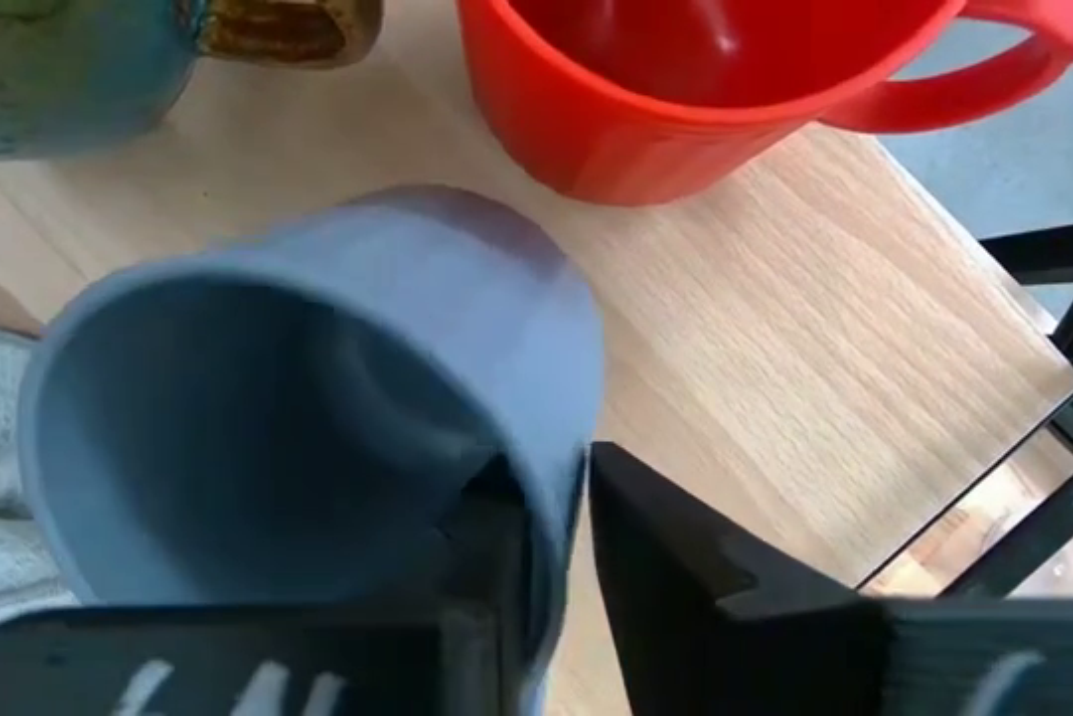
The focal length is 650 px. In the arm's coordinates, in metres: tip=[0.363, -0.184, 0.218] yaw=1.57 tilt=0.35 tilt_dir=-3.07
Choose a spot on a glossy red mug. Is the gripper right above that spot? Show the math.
Glossy red mug: at (692, 80)
Going straight down, the gripper lands at: (567, 469)
Gap right in the image ~ 0.040 m
Gap up in the image ~ 0.096 m
Image right, in the arm's axes = (cos(yaw), sin(yaw)) = (cos(1.57), sin(1.57)) = (0.001, 1.000)
Image up, in the arm's axes = (-sin(yaw), cos(yaw)) = (-1.000, 0.001)
Move = gap right * image right + gap up * image up = 0.040 * (0.001, 1.000) + 0.096 * (-1.000, 0.001) = (-0.096, 0.040) m
Target = tip + move = (0.363, -0.184) + (-0.096, 0.040) = (0.267, -0.144) m
Length of the move = sqrt((-0.096)**2 + 0.040**2) = 0.104 m
Lined up (within 0.02 m)? 0.104 >= 0.02, so no
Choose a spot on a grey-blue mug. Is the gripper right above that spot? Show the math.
Grey-blue mug: at (314, 416)
Going straight down, the gripper lands at: (567, 469)
Gap right in the image ~ -0.057 m
Gap up in the image ~ 0.004 m
Image right, in the arm's axes = (cos(yaw), sin(yaw)) = (cos(1.57), sin(1.57)) = (0.001, 1.000)
Image up, in the arm's axes = (-sin(yaw), cos(yaw)) = (-1.000, 0.001)
Move = gap right * image right + gap up * image up = -0.057 * (0.001, 1.000) + 0.004 * (-1.000, 0.001) = (-0.004, -0.057) m
Target = tip + move = (0.363, -0.184) + (-0.004, -0.057) = (0.359, -0.241) m
Length of the move = sqrt((-0.004)**2 + (-0.057)**2) = 0.057 m
Lined up (within 0.02 m)? 0.057 >= 0.02, so no
